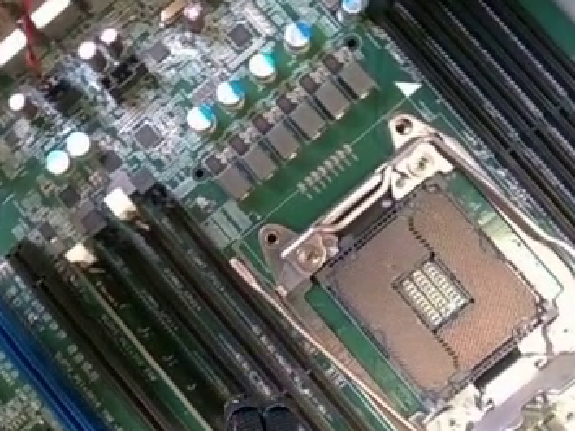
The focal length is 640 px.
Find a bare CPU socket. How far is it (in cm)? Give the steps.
Pixel: (450, 288)
Endpoints: (372, 225), (494, 362)
Apparent span = √((494 − 372)² + (362 − 225)²) = 183 px
True span ≈ 5.8 cm
Distance = focal length × true span ÷ apparent span = 640 × 5.8 ÷ 183 = 20.3 cm
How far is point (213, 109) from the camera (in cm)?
21.5
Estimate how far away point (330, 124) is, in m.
0.211
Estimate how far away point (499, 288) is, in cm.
20.4
